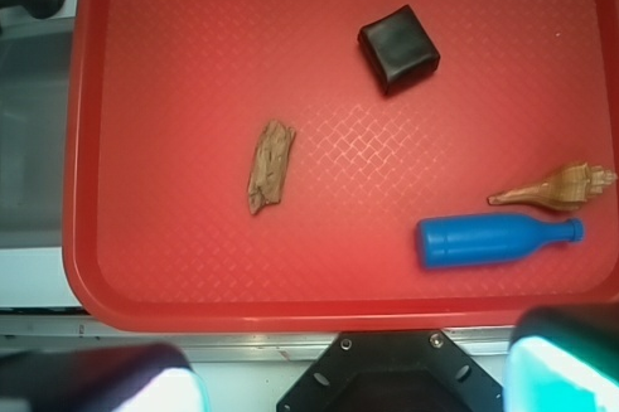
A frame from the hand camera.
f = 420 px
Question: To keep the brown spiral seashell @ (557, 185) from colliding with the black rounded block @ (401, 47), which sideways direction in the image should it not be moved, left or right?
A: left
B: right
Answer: A

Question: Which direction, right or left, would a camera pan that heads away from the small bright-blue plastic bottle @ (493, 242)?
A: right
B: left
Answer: B

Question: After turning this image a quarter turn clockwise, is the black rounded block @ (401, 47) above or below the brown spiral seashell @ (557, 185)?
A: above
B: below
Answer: A

